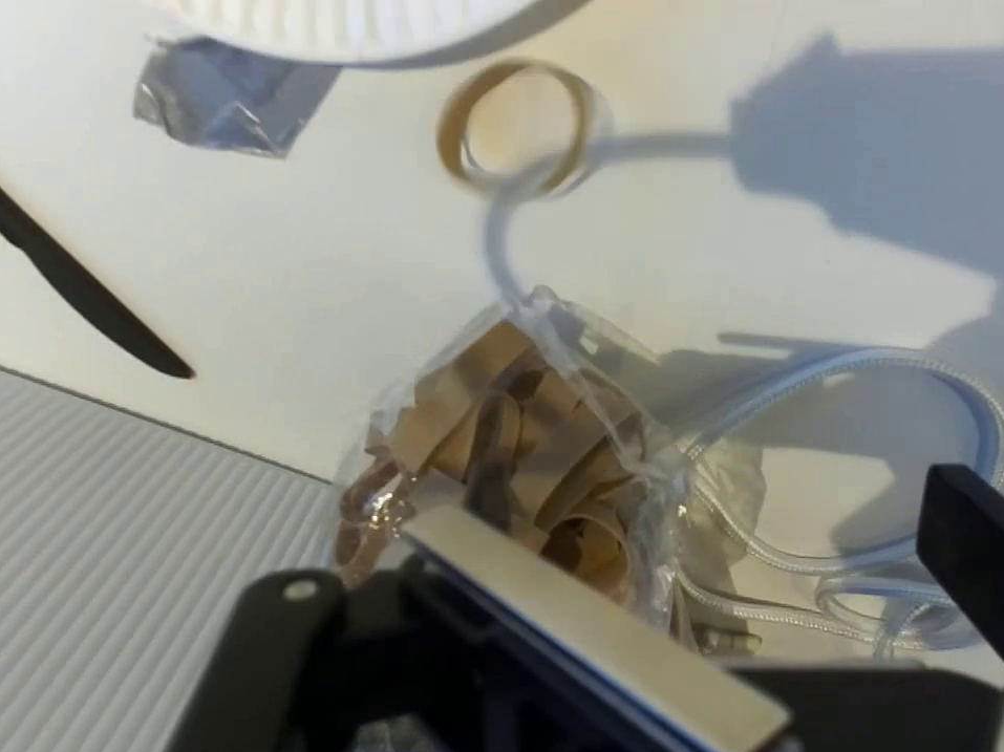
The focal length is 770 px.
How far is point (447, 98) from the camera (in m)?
0.232
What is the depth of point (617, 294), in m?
0.264
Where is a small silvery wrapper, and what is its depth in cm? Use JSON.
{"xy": [234, 101], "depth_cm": 24.4}
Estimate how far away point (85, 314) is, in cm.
31.0
